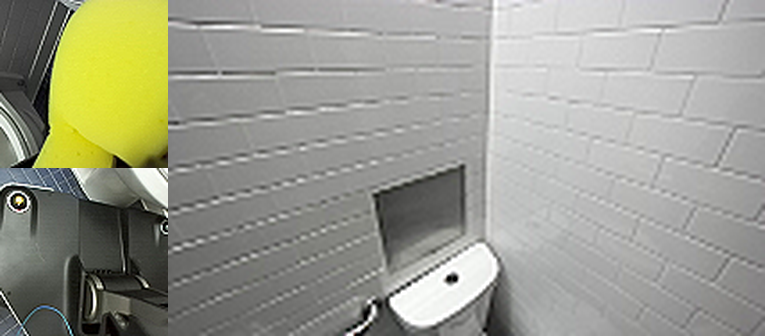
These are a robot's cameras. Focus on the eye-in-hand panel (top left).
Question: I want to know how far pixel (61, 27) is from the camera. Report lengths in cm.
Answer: 106.3 centimetres

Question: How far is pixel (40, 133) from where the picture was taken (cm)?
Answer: 76.6 centimetres

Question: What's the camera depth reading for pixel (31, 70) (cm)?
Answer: 116.7 centimetres

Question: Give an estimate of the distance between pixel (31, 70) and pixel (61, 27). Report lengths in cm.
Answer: 37.3 centimetres

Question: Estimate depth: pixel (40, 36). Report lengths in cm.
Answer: 114.0 centimetres

